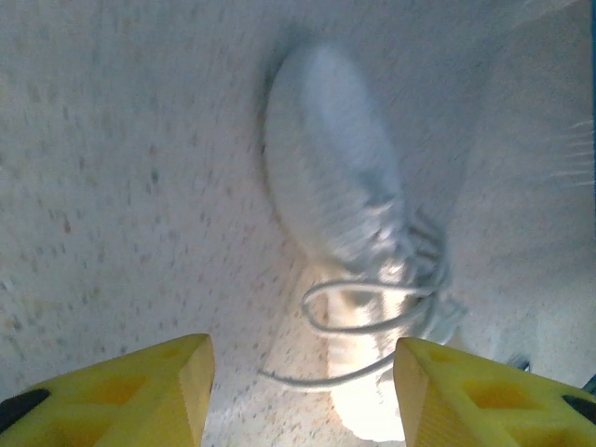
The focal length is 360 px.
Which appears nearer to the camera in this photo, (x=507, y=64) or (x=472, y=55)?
(x=472, y=55)

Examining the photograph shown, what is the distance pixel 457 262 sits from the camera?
32.7cm

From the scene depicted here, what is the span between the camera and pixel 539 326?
0.446 m

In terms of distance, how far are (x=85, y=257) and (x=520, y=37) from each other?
0.491 meters

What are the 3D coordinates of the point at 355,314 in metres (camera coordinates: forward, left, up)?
(0.194, -0.031, -0.049)

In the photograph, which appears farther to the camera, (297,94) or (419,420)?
(297,94)

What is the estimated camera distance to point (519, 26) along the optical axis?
414 mm

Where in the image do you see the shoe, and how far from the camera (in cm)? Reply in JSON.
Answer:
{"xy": [333, 172], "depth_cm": 18.1}

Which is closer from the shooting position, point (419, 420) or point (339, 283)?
point (419, 420)

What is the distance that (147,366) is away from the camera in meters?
0.072

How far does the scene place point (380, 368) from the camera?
0.593 ft

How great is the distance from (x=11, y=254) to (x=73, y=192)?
3.1 cm

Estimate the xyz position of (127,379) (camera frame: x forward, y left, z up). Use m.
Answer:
(0.071, 0.034, -0.031)

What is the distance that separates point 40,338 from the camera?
139 mm

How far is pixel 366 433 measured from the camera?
219 mm

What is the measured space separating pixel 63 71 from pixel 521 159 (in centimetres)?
44.7

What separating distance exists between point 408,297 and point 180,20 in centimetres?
17.6

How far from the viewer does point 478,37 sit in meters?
0.354
